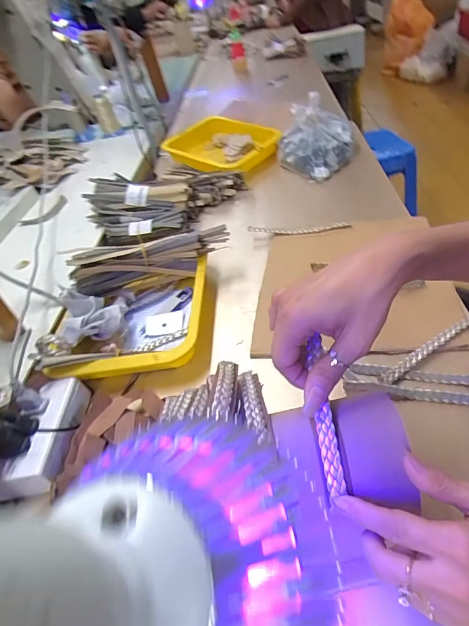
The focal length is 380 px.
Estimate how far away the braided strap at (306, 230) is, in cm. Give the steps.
Edge pixels: (247, 231), (350, 227)
Actual span ≈ 17.5 cm
Span in the image = sqrt((350 - 247)^2 + (231 - 227)^2) = 103 px
Distance from the camera = focal length * actual span / span in the image = 380 * 17.5 / 103 = 64.6 cm
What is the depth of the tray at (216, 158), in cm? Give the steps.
Edge pixels: (173, 135), (272, 157)
Actual span ≈ 23.8 cm
Span in the image = sqrt((272 - 173)^2 + (157 - 135)^2) = 101 px
Distance from the camera = focal length * actual span / span in the image = 380 * 23.8 / 101 = 89.5 cm
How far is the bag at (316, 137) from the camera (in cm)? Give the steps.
Edge pixels: (291, 108), (350, 161)
Actual span ≈ 17.1 cm
Span in the image = sqrt((350 - 291)^2 + (161 - 108)^2) = 79 px
Distance from the camera = focal length * actual span / span in the image = 380 * 17.1 / 79 = 82.3 cm
